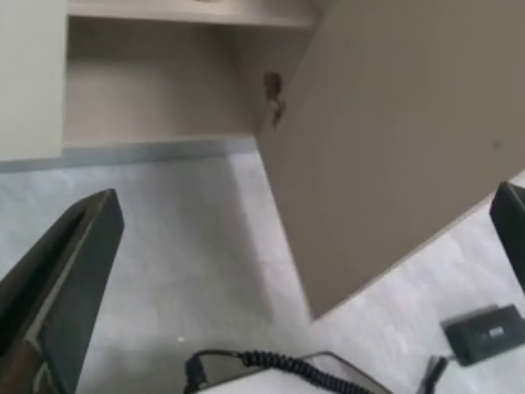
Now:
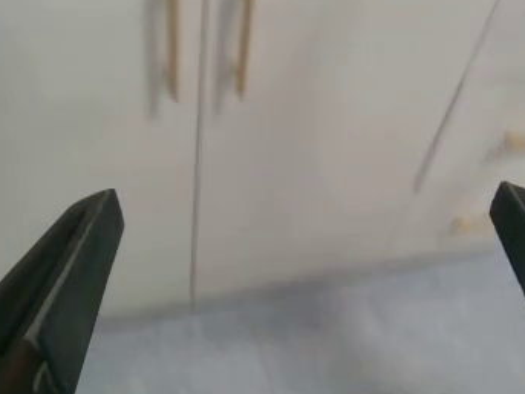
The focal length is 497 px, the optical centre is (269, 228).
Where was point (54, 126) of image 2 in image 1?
out of view
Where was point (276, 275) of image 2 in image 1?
[159, 144]
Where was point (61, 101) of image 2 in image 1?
out of view
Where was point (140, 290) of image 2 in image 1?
[3, 142]
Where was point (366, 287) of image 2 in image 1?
[254, 168]
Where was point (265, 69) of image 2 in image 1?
out of view
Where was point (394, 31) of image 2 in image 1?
out of view
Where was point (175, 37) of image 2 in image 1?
out of view
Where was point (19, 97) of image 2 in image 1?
out of view
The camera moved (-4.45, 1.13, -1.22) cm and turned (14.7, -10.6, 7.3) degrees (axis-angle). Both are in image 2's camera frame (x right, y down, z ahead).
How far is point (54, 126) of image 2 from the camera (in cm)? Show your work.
Same point in image 1: out of view, so can't triangulate
Depth: about 54.2 cm
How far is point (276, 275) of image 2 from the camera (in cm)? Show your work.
Same point in image 1: (159, 144)
Lens distortion: small
With the camera's turn undone = (159, 144) rotated by (-14.7, 10.6, -7.3) degrees = (252, 281)
Disparity in x = 252 - 276 = -24 px
Pixels from centre = 252 - 269 = -17 px
Depth = (focal length * move right - pixels from centre * move ahead) / disparity = (497 * (-4.45) - (-17) * (-1.22)) / (-24) = (-2211.65 - 20.74) / (-24) = -2232.39 / (-24) = 93.0 cm
